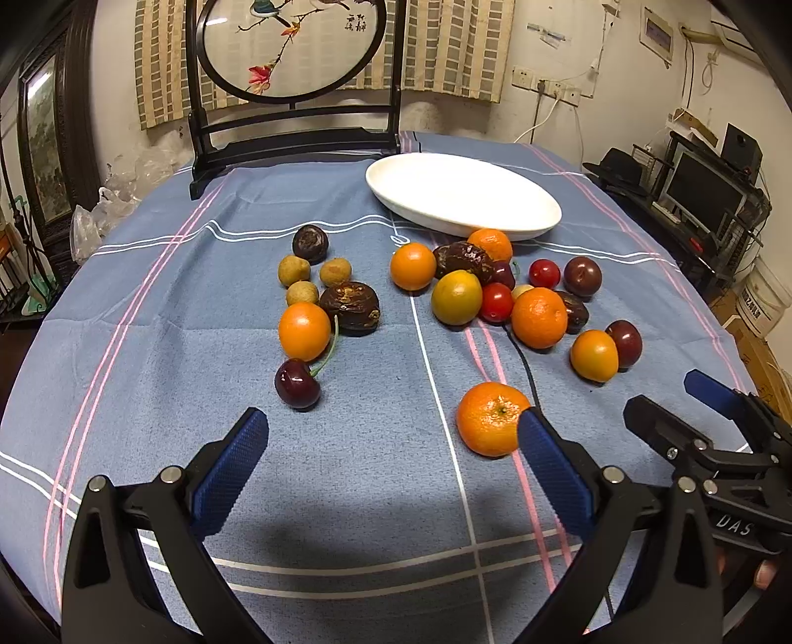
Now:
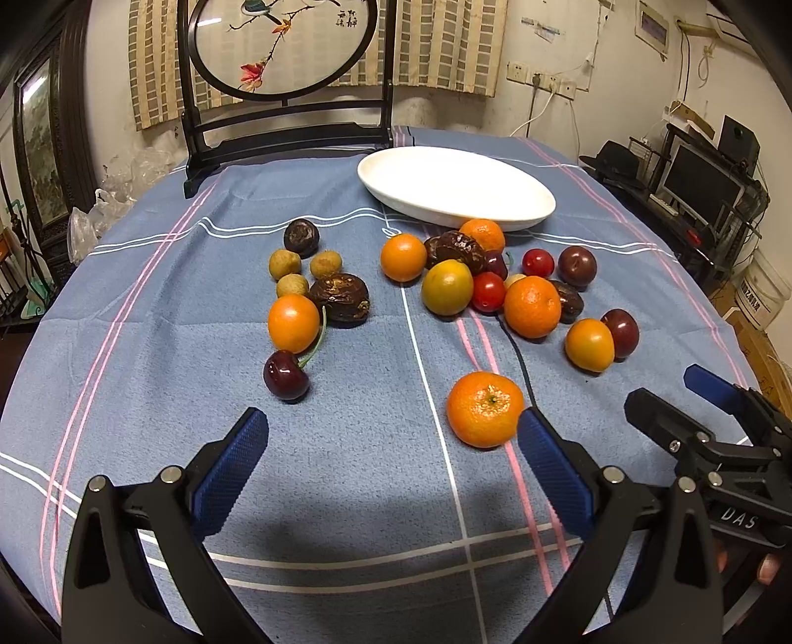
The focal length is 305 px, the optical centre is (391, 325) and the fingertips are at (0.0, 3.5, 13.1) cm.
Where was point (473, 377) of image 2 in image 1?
[483, 387]
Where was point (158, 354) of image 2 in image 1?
[166, 359]
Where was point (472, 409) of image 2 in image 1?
[483, 419]
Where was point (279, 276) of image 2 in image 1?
[289, 283]
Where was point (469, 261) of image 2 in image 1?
[479, 272]
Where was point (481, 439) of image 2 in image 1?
[490, 448]
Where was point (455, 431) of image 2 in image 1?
[465, 440]
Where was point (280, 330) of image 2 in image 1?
[292, 338]
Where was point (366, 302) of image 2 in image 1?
[377, 311]
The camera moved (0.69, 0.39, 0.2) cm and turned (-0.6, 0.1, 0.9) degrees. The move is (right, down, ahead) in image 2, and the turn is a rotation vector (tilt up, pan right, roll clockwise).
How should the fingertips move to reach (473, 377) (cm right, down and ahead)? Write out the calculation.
Same point in image 1: (483, 387)
Lens distortion: too large to triangulate
Depth: about 15.7 cm
Right of the camera: about 4.4 cm
Down from the camera: about 2.8 cm
From the fingertips = (right, down, depth) - fingertips = (4.4, 2.8, 15.7) - (0.0, 3.5, 13.1) = (4.4, -0.7, 2.6) cm
If I closed now, would that point be between the fingertips? no
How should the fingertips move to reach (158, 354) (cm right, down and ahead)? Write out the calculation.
Same point in image 1: (166, 359)
Lens distortion: too large to triangulate
Depth: about 17.5 cm
Right of the camera: about -17.2 cm
Down from the camera: about 2.1 cm
From the fingertips = (right, down, depth) - fingertips = (-17.2, 2.1, 17.5) - (0.0, 3.5, 13.1) = (-17.2, -1.4, 4.4) cm
If I closed now, would that point be between the fingertips? no
